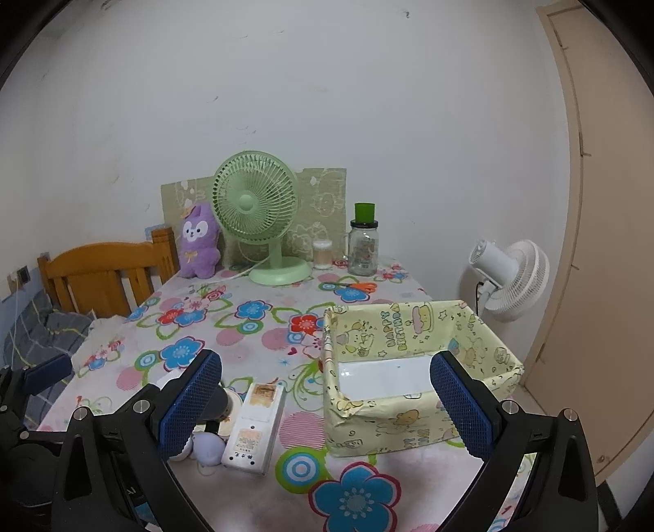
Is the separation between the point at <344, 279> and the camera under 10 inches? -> no
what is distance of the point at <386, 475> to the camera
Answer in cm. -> around 18.9 centimeters
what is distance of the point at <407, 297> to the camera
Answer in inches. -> around 21.4 inches
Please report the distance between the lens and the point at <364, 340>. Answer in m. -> around 0.325 meters
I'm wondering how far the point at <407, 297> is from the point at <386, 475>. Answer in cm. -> around 40.7 centimeters
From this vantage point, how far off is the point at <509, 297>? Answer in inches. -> around 24.2 inches
